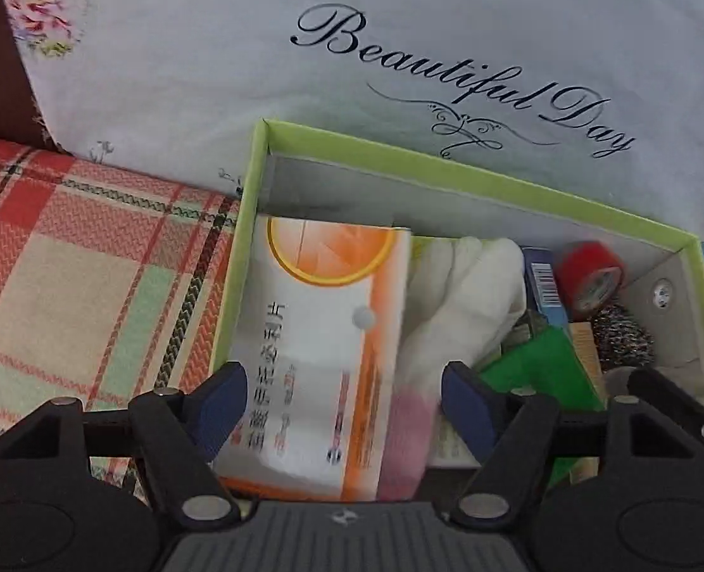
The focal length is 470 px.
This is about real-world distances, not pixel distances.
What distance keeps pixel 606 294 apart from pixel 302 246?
0.21 metres

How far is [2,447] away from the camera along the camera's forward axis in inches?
2.65

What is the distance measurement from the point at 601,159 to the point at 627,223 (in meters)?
0.05

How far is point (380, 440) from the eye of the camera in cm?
17.2

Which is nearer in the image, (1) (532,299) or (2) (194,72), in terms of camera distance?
(2) (194,72)

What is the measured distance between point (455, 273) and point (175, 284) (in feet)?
0.50

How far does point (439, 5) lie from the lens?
6.23 inches

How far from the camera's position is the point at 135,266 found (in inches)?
9.78

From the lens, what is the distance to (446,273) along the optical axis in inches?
8.27

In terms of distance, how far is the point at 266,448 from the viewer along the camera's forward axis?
0.17 meters

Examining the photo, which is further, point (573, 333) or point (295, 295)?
point (573, 333)

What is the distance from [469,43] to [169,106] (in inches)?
6.15

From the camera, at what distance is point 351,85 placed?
0.20 m

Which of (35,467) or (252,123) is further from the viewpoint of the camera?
(252,123)

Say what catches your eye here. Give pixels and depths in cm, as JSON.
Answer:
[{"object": "green-rimmed box", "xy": [477, 182], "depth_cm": 22.3}, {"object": "orange-and-white medicine carton", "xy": [325, 334], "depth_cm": 18.5}, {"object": "plaid cloth", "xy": [2, 271], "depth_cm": 22.4}]

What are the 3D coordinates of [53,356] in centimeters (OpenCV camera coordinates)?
(-16.0, 4.1, 21.4)

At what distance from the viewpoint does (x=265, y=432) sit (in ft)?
0.56

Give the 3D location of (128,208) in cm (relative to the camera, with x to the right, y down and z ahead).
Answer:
(-13.7, -4.6, 26.3)
